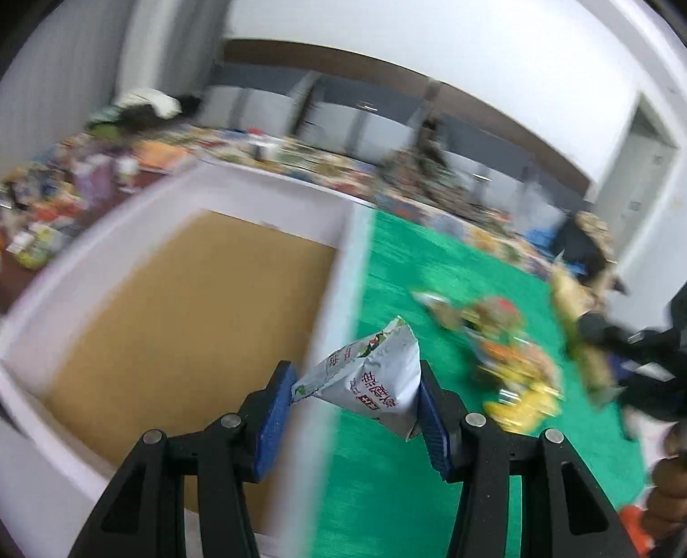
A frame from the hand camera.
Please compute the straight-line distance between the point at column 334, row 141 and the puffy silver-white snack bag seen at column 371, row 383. 1.360 m
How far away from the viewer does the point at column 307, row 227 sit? 0.477 m
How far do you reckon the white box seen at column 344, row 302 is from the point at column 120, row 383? 0.259 m
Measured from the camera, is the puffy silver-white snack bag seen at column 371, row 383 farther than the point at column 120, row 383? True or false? false
